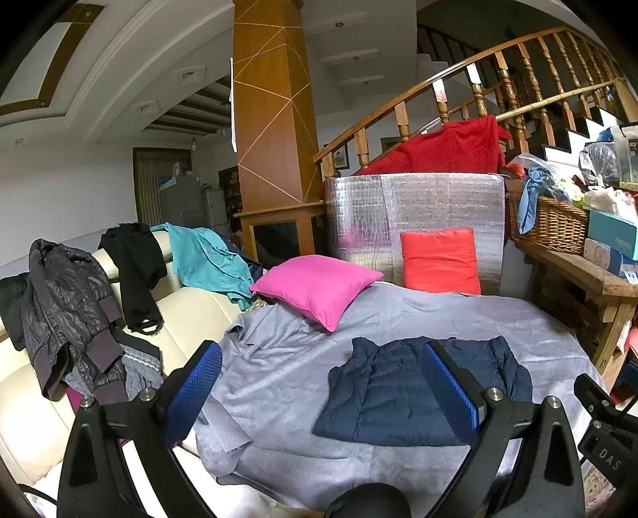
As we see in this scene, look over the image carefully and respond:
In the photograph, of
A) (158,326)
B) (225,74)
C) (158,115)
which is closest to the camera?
(158,326)

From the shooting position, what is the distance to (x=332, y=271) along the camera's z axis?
92.5 centimetres

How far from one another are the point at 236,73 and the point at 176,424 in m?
1.597

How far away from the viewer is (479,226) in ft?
3.432

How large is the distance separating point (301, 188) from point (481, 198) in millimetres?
909

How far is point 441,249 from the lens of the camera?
108.8 cm

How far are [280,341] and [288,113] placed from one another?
3.427 ft

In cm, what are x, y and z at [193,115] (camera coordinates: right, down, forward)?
(-212.2, -267.4, 309.0)

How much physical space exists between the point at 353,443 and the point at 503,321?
67.1 cm

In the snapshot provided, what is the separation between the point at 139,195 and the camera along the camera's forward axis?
126.09 inches

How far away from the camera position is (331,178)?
124.1 cm

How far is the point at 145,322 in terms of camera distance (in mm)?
571

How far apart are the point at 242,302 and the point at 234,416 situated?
49.0cm

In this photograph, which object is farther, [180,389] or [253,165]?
[253,165]

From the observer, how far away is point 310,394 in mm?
544

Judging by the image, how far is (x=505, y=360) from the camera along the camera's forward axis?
42.6cm

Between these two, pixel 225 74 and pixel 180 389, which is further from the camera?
pixel 225 74

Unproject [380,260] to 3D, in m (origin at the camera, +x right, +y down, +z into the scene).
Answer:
(0.340, -0.069, 1.320)

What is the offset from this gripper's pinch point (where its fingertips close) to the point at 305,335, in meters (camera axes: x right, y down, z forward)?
(-0.046, 0.180, 0.692)

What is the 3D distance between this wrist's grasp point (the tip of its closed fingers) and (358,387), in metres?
0.402

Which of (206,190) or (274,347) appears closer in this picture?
(274,347)

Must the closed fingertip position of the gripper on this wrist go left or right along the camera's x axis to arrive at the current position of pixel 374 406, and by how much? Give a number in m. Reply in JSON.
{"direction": "right", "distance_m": 0.109}

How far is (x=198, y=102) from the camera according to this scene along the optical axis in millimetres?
2708

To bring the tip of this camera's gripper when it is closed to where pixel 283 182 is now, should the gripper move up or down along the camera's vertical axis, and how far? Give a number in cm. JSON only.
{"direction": "up", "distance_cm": 48.1}

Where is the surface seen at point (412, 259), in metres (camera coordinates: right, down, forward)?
(0.457, -0.065, 1.134)

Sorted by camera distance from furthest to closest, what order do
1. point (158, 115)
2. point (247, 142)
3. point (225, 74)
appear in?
point (158, 115) → point (225, 74) → point (247, 142)

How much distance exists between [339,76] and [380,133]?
124.3cm
